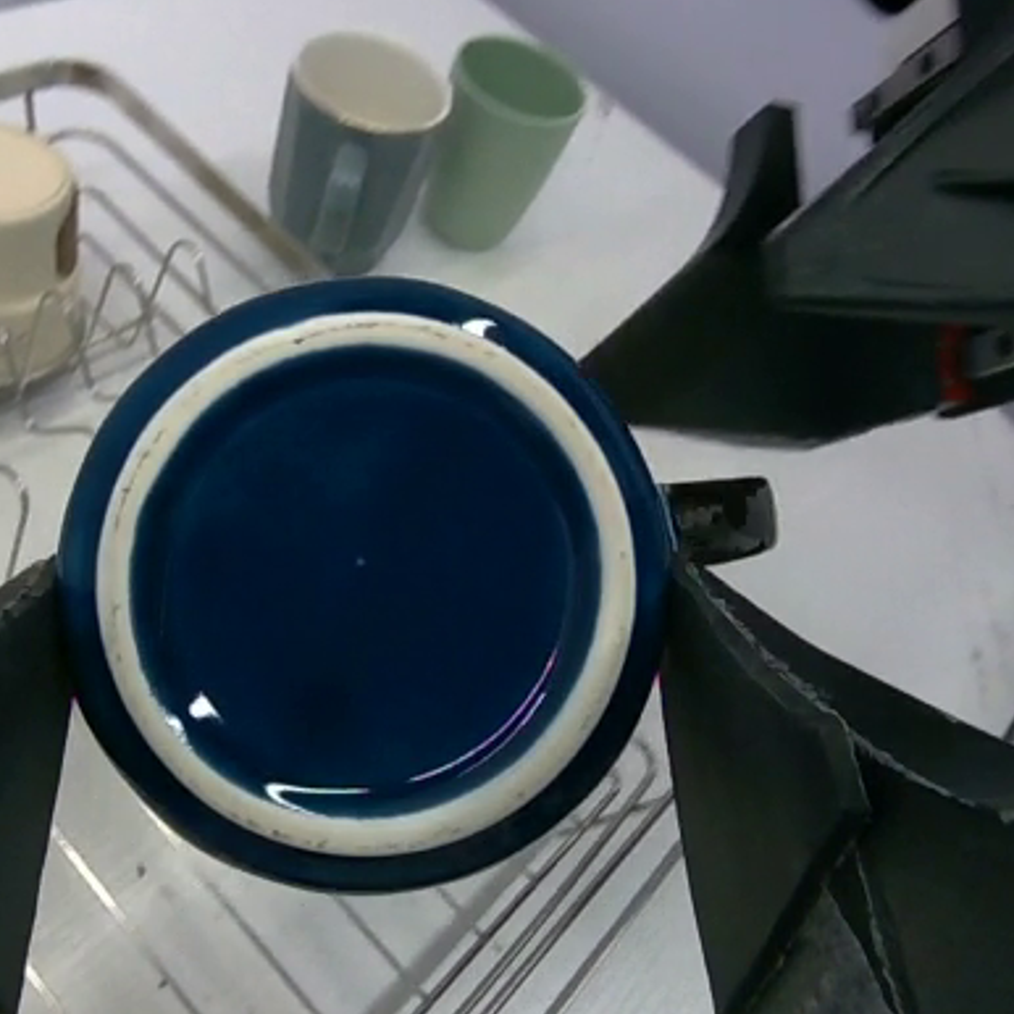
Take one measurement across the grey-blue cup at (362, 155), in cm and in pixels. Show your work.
Physical size ≈ 7.5 cm
Edges: (281, 125), (424, 178)
Apparent size = √((424 − 281)² + (178 − 125)²) = 153 px
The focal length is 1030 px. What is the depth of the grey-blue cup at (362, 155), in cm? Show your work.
Distance = focal length × physical size / apparent size = 1030 × 7.5 / 153 = 50.5 cm
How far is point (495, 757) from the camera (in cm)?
13.1
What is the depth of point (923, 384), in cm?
24.9
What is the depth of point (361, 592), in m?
0.132
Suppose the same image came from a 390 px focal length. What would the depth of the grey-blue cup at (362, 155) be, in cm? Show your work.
Distance = focal length × physical size / apparent size = 390 × 7.5 / 153 = 19.1 cm
